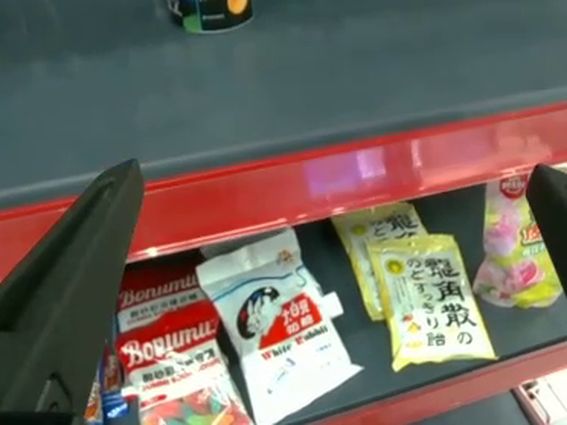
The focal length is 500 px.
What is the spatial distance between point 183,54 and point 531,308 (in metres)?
0.569

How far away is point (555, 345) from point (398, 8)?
489 millimetres

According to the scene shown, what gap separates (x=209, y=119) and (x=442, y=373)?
0.468 metres

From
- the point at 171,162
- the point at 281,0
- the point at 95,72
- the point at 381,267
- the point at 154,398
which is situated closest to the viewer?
the point at 171,162

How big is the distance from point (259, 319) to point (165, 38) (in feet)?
1.188

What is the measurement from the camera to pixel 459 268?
686 millimetres

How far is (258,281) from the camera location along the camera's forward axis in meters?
0.645

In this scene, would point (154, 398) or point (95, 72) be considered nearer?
point (95, 72)

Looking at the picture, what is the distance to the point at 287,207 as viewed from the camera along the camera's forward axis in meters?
0.279

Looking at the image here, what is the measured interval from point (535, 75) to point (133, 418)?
0.533 m

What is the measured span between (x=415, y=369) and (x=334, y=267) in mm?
176

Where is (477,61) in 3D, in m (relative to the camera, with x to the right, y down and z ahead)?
(0.131, -0.101, 0.328)

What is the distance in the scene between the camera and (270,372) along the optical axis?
1.935 ft

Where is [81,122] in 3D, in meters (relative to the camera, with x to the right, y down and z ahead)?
(-0.118, -0.053, 0.298)

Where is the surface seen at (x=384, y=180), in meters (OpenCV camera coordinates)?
(0.059, -0.018, 0.288)

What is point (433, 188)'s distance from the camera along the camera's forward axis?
0.975 feet

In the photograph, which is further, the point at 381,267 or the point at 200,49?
the point at 381,267

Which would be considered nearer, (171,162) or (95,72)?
(171,162)

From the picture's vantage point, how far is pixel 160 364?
1.921ft

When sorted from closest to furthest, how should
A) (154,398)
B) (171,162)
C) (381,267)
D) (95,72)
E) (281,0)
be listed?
1. (171,162)
2. (95,72)
3. (281,0)
4. (154,398)
5. (381,267)

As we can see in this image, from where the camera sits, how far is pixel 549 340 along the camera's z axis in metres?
0.638

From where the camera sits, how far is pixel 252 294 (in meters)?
0.633

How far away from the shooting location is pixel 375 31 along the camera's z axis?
0.364m
